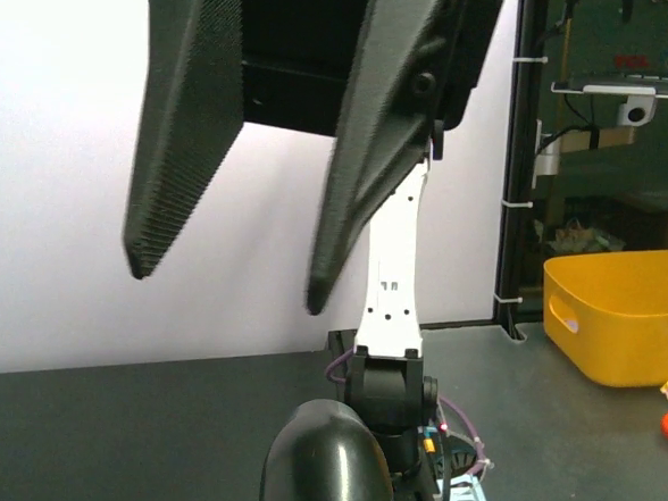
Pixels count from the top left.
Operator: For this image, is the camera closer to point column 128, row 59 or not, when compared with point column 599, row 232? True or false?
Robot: True
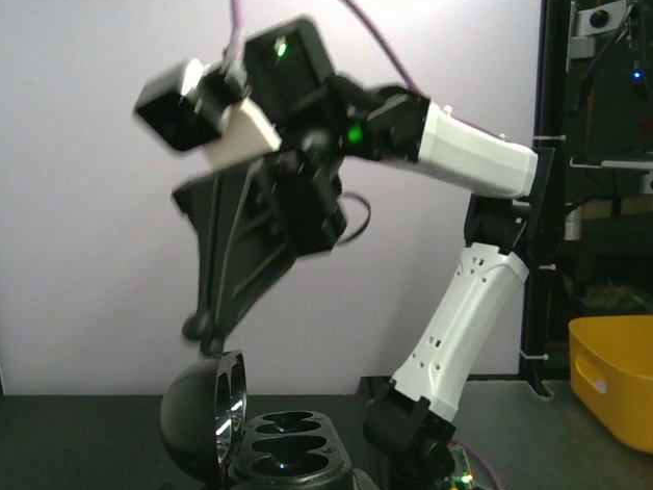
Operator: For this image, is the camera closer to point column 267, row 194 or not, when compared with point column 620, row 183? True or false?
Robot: True
